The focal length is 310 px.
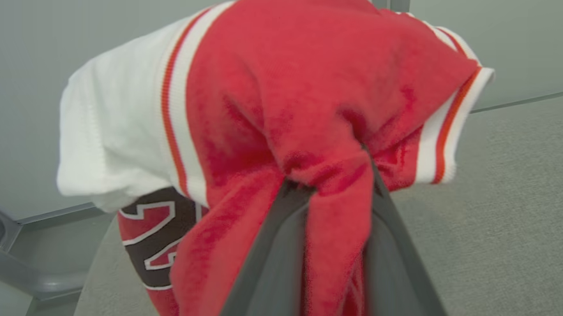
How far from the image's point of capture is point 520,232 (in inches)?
11.25

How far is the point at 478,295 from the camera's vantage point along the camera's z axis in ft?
0.86

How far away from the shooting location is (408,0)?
56.4 cm

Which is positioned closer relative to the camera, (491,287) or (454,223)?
(491,287)

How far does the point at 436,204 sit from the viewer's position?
32.7 cm

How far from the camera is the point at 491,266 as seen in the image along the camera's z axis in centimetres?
27.3

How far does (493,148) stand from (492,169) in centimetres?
3.7

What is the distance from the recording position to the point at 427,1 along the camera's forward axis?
564mm

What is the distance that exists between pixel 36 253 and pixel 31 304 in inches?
5.83

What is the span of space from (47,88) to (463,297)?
2.517 feet

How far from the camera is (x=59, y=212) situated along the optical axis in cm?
90.5

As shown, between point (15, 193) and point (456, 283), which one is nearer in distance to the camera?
point (456, 283)

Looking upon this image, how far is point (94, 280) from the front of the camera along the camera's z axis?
38.6cm

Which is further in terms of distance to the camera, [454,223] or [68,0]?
[68,0]

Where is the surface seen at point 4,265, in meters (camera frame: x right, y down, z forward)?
(-0.522, 0.203, 0.646)

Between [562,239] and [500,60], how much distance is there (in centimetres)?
57.1

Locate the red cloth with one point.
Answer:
(309,74)

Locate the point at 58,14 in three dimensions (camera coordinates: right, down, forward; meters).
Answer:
(-0.377, -0.243, 0.546)
